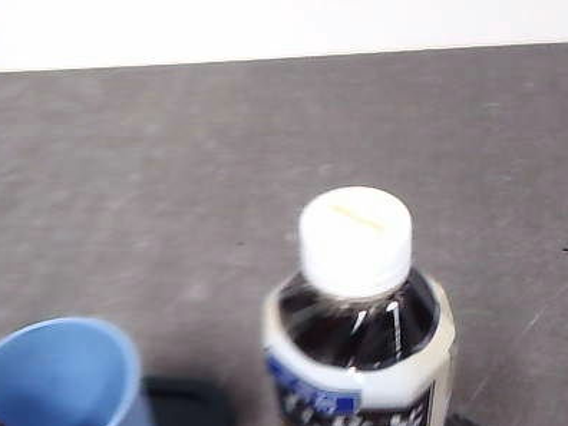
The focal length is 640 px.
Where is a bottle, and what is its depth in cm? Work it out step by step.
Position in the image: (360, 324)
Edge pixels: (278, 404), (451, 379)
Size in pixels = √((451 − 278)² + (404 − 379)²) = 175 px
Real size ≈ 5.3 cm
Depth = focal length × real size / size in pixels = 640 × 5.3 / 175 = 19.4 cm
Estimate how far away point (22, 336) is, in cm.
30.1
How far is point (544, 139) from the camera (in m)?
0.510
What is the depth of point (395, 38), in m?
0.631
